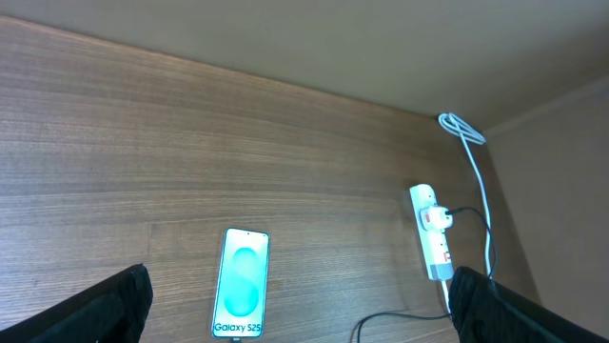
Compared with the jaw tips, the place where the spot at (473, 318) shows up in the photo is lower.
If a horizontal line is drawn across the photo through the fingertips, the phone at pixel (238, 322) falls below it.
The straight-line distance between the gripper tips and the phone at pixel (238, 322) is 37.4 cm.
